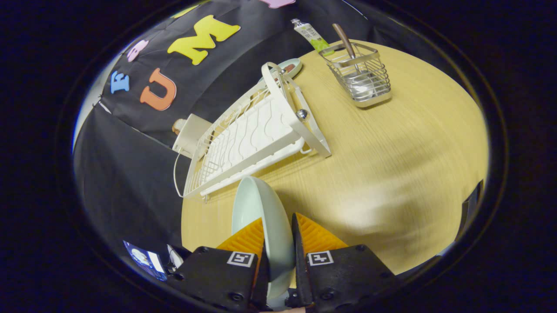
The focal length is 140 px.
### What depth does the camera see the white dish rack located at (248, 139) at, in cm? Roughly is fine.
33

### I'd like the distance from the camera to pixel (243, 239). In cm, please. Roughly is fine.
9

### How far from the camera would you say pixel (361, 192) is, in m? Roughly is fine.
0.14

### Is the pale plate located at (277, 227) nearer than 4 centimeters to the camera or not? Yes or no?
no

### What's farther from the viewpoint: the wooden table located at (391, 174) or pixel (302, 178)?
pixel (302, 178)

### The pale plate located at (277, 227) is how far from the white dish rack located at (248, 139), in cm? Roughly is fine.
27

